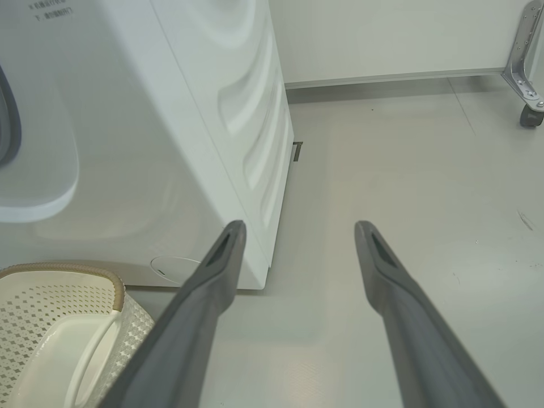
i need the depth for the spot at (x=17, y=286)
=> approximately 46 cm
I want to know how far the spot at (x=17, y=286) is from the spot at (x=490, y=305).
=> approximately 75 cm
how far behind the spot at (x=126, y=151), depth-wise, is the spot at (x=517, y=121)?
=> approximately 39 cm
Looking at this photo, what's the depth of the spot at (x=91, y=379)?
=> approximately 30 cm
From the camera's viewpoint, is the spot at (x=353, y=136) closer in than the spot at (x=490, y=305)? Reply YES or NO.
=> NO
